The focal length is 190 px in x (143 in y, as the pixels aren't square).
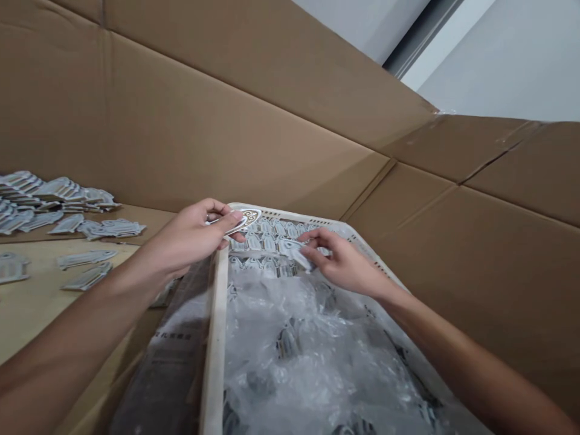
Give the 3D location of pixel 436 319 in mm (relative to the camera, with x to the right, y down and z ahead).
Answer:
(168, 156, 222)

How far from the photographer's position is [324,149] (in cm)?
55.7

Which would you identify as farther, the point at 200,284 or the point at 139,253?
the point at 200,284

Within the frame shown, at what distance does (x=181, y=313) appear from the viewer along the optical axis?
0.33 m

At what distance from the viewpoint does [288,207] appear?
713 millimetres

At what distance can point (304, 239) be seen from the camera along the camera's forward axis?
1.034ft

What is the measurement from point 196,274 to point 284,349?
0.826 ft

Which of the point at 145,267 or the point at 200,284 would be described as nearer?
the point at 145,267

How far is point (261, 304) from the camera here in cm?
26.4

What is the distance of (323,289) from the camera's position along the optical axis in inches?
14.44

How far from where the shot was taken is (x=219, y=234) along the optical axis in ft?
0.66

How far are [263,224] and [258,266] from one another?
0.16 metres

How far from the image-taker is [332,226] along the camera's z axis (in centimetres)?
63.9

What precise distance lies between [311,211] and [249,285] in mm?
452

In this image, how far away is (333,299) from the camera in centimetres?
39.2

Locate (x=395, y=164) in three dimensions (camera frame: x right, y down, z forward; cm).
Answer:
(32.9, -22.1, 61.0)

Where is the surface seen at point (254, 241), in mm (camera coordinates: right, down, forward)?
(-83, 74, 439)

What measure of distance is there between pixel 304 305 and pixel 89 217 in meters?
0.56

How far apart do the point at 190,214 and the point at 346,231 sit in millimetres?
525

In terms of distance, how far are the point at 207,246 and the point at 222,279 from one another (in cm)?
13.0
